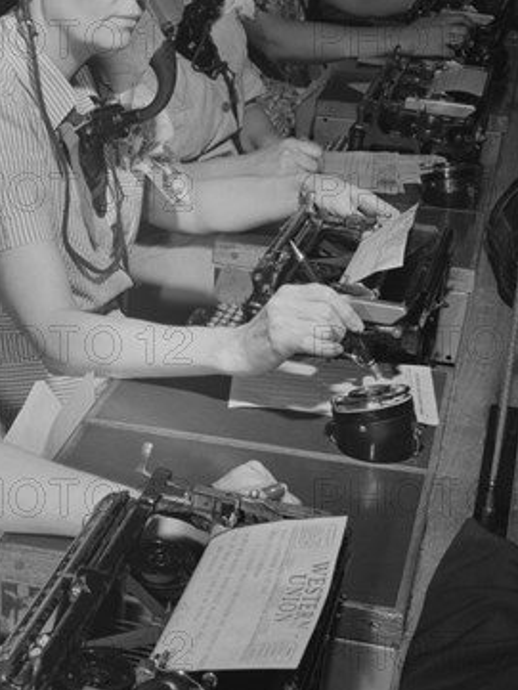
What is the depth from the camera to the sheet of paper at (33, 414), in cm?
208.8
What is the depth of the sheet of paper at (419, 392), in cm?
209.6
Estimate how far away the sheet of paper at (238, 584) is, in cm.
141.9
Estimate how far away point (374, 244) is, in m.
2.377
